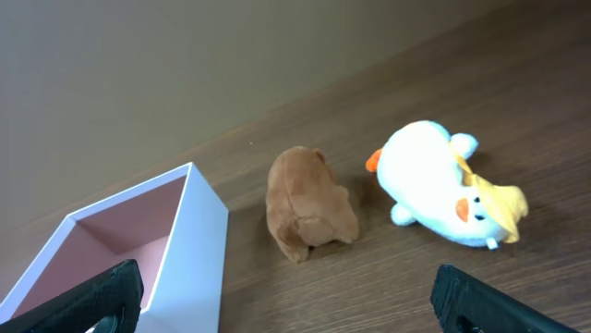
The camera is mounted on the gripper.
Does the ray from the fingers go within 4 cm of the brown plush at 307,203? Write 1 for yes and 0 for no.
0
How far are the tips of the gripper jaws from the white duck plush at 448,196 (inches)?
About 7.5 in.
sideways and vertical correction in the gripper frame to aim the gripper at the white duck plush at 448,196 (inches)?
Right: 4.9 in, down: 2.0 in.
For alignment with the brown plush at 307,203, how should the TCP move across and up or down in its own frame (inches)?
Right: 0.4 in, down: 2.6 in.
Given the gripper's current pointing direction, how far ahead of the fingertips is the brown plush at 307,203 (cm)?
About 15.1 cm.
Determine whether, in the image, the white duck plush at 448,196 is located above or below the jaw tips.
Above.
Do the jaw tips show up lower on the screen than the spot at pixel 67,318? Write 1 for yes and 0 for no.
0.
